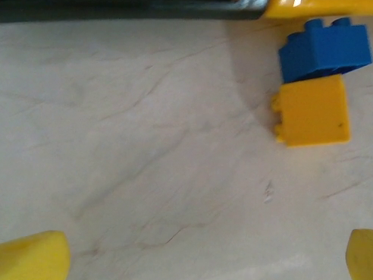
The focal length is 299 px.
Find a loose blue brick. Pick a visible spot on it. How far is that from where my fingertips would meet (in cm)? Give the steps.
Where the fingertips would meet: pixel (207, 246), depth ≈ 9.3 cm
Loose blue brick: pixel (324, 50), depth ≈ 13.4 cm
Forward = object depth − fingertip depth = 13.4 − 9.3 = 4.1 cm
Right of the fingertips ≈ 5.4 cm
Down from the fingertips ≈ -7.3 cm
Total distance = √(forward² + right² + down²) = √(4.1² + 5.4² + (-7.3)²) = 10.0 cm
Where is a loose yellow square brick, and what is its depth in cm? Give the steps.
Location: (313, 110)
Edges: (279, 116), (347, 108)
Size in the image = √((347 − 279)² + (116 − 108)²) = 68 px
True size ≈ 3.1 cm
Distance = focal length × true size / size in the image = 299 × 3.1 / 68 = 13.6 cm
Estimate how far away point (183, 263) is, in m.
0.143
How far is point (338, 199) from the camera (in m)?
0.166
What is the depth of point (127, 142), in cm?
14.0
